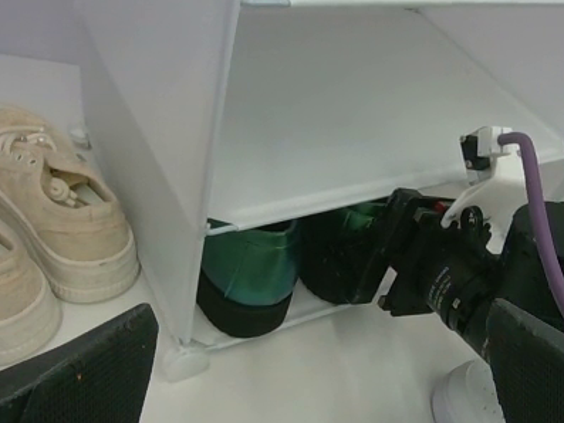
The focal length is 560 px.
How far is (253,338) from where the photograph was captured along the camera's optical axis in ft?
1.588

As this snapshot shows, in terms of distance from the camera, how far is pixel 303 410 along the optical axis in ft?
1.455

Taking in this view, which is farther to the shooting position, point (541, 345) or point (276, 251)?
point (276, 251)

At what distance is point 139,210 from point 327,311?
194mm

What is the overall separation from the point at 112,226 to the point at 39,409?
38.9 cm

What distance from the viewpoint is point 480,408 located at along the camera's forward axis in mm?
419

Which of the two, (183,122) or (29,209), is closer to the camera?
(183,122)

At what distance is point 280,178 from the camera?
16.10 inches

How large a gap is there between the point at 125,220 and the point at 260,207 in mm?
153

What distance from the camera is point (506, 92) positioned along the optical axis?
0.587m

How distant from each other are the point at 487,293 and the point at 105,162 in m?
0.365

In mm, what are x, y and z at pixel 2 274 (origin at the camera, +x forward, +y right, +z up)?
(402, -197, -45)

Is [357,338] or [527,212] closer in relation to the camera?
[527,212]

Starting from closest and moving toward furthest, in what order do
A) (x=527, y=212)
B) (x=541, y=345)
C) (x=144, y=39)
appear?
(x=541, y=345) → (x=527, y=212) → (x=144, y=39)

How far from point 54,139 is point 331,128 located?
0.264m

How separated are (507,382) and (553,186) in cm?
49.6

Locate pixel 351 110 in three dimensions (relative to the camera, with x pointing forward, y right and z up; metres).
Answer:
(0.499, 0.063, 0.090)

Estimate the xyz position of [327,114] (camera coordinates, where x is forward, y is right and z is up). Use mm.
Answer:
(485, 40, 84)

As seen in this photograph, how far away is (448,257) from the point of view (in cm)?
37.7

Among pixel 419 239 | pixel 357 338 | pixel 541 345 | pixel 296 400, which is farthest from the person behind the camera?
pixel 357 338

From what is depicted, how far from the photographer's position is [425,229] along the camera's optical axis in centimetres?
38.9

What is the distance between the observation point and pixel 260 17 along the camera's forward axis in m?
0.595

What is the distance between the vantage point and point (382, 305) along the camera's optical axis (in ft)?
1.395
